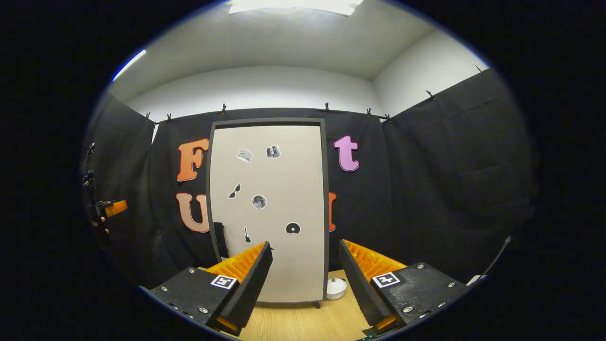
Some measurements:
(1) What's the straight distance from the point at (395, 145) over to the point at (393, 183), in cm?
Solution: 34.2
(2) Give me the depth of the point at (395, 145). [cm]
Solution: 100.7
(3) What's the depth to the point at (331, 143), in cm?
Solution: 101.9
